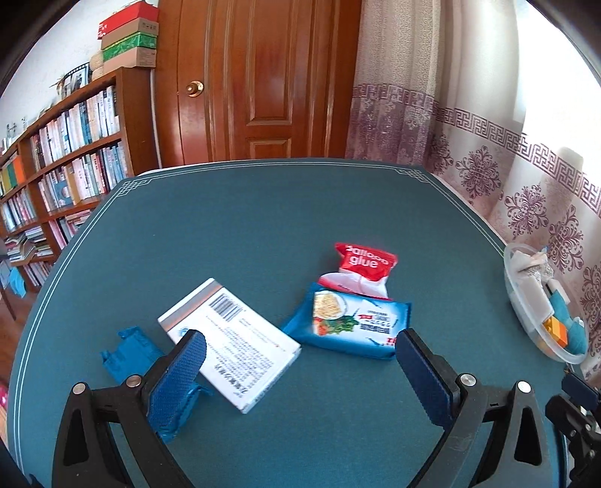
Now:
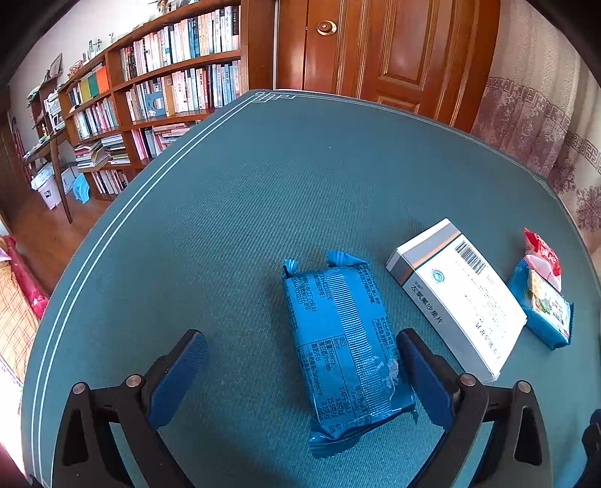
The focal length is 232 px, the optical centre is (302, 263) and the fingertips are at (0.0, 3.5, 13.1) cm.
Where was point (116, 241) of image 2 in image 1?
[38, 336]
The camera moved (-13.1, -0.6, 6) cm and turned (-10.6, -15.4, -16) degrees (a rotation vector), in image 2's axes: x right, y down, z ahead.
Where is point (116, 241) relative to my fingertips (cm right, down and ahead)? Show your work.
Same point in image 1: (38, 336)
Lens distortion: too large to triangulate
Estimated depth ≈ 15.0 cm
Right of the camera ≈ -15.8 cm
Down from the camera ≈ -1.9 cm
From the fingertips = (right, down, depth) − fingertips = (-15.8, -1.9, 15.0) − (0.0, 3.5, 13.1) = (-15.8, -5.4, 1.9) cm
Between the fingers? no
